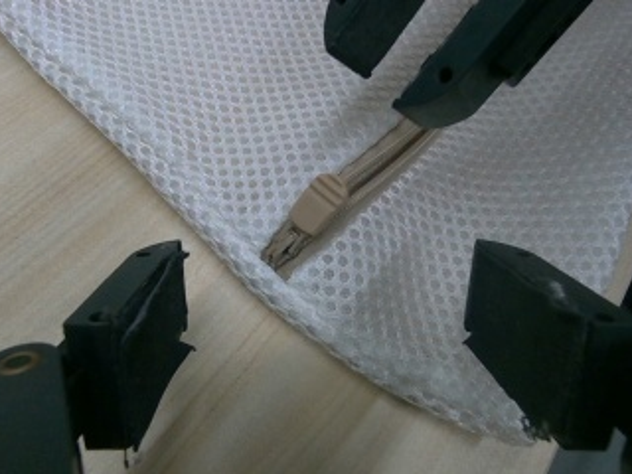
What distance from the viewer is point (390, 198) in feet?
0.439

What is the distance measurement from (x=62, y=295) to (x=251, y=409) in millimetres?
59

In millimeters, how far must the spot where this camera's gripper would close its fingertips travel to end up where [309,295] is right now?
10

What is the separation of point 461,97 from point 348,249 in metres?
0.050

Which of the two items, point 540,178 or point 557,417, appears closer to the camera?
point 557,417

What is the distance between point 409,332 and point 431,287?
1.5cm

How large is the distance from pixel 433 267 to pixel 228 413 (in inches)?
2.72

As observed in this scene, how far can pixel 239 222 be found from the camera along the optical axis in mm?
125

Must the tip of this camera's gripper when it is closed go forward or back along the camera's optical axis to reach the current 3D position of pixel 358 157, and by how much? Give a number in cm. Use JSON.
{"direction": "forward", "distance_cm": 2.4}

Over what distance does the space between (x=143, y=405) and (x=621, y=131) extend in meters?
0.169

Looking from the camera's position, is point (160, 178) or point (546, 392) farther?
point (160, 178)

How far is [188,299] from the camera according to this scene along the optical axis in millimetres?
116

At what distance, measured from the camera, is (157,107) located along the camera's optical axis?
13.6 centimetres

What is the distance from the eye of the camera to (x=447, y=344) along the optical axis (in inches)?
4.63

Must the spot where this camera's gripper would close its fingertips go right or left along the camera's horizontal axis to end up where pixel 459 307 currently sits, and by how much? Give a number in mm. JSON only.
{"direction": "right", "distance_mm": 37}

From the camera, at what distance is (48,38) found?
13.6 cm

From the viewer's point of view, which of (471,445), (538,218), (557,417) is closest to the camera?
(557,417)

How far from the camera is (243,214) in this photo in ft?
0.412

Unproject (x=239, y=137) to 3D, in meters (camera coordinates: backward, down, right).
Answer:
(-0.137, -0.032, -0.025)

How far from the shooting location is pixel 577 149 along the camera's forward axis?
150mm

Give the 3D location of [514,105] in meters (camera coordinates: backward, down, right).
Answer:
(-0.160, -0.048, 0.072)

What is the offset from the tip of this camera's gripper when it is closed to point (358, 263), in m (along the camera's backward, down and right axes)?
(-0.008, 0.000, 0.009)

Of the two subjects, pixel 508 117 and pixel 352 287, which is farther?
pixel 508 117

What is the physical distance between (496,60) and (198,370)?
0.328 ft

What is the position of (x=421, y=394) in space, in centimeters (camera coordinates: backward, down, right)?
(-11.2, 4.1, 2.7)

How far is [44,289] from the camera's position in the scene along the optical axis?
11.0cm

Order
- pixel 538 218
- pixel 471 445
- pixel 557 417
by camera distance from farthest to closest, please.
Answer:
1. pixel 538 218
2. pixel 471 445
3. pixel 557 417
